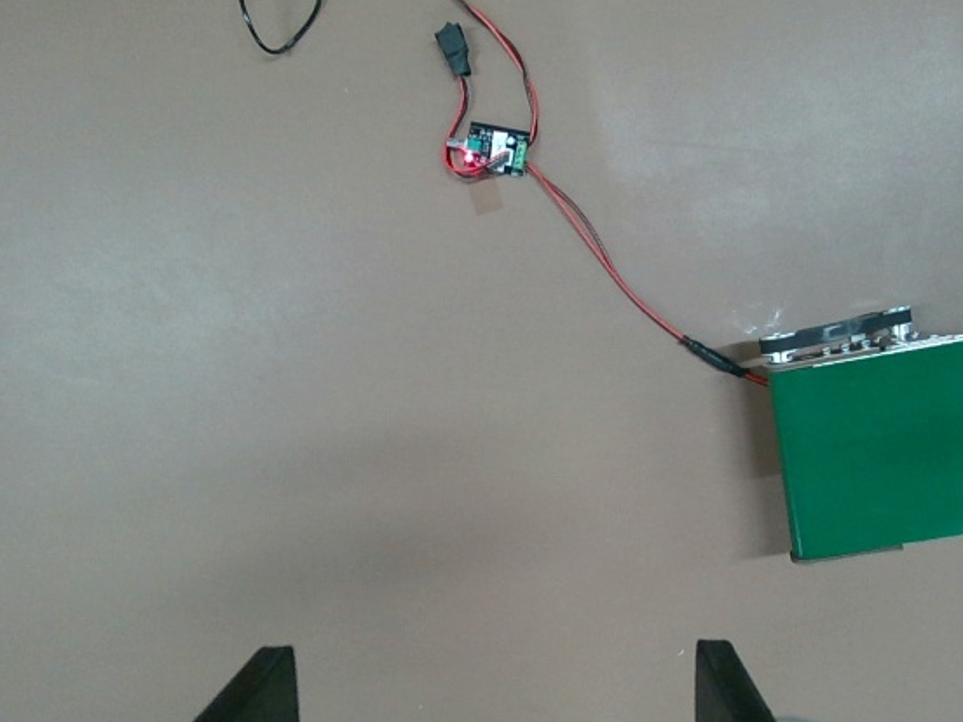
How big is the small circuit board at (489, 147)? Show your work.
True size ≈ 4.9 cm
Opposite edges: (466, 143), (526, 155)
Apparent size = √((526 - 466)² + (155 - 143)²) = 61 px
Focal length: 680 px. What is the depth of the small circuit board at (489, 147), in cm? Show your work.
Depth = focal length × true size / apparent size = 680 × 4.9 / 61 = 54.6 cm
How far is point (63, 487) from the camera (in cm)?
61.6
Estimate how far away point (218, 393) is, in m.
0.595
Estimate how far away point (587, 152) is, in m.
0.545
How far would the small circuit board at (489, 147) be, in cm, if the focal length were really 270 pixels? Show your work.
Depth = focal length × true size / apparent size = 270 × 4.9 / 61 = 21.7 cm
